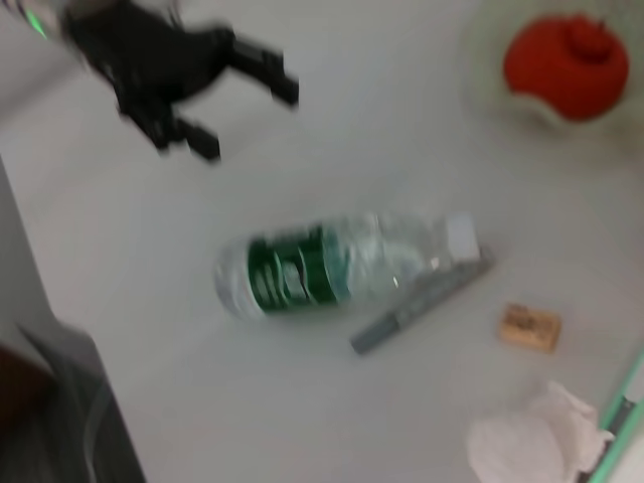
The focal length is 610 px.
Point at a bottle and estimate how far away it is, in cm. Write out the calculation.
Location: (334, 262)
Edge pixels: (215, 285), (474, 234)
Size in pixels = sqrt((474 - 215)^2 + (285 - 234)^2) = 264 px
True size ≈ 17.6 cm
Distance from the camera = focal length * true size / size in pixels = 610 * 17.6 / 264 = 40.7 cm
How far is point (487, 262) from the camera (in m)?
0.402
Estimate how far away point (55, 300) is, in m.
0.530
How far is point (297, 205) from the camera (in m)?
0.505
